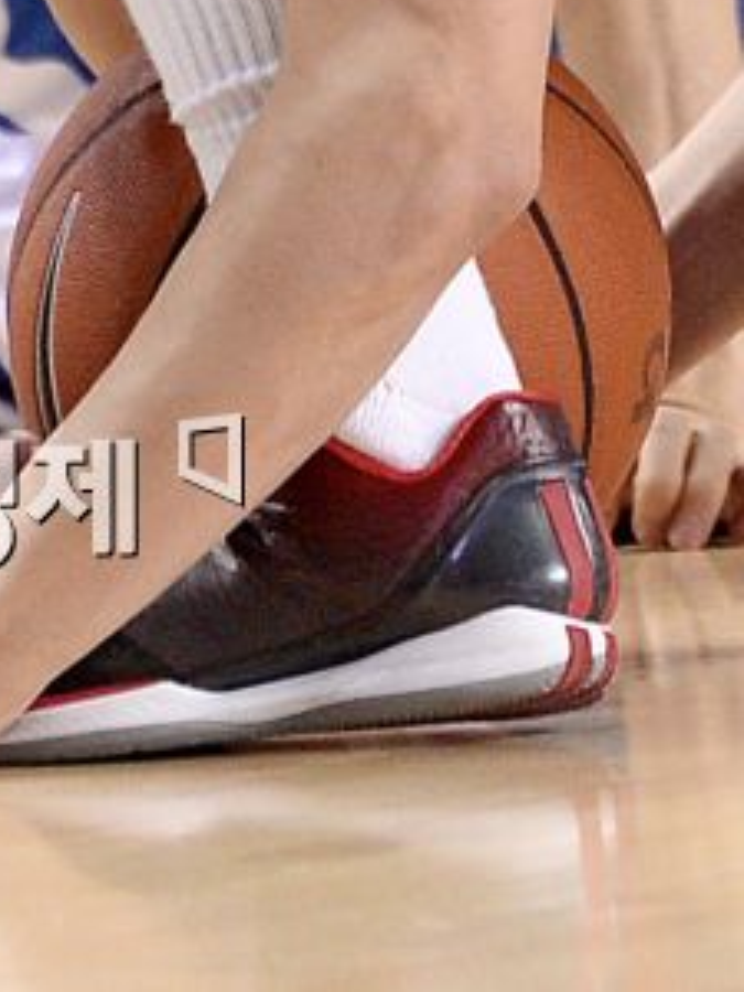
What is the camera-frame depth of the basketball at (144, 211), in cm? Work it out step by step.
Edge pixels: (22, 206), (671, 306)
Actual size parallel to the image plane ≈ 26.3 cm
Apparent size = √((671 − 22)² + (306 − 206)²) = 657 px
Focal length ≈ 15440 px
Depth = focal length × actual size ÷ apparent size = 15440 × 26.3 ÷ 657 = 618.1 cm
